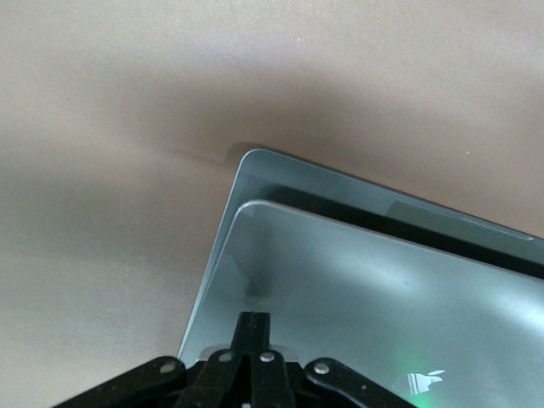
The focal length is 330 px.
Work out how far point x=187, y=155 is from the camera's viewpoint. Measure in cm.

16.4 cm

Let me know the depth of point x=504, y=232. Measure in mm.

195 mm

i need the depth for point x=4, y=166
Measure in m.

0.159 m

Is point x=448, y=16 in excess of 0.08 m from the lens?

Yes

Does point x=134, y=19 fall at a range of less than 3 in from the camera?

No

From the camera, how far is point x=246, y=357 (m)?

0.121 m

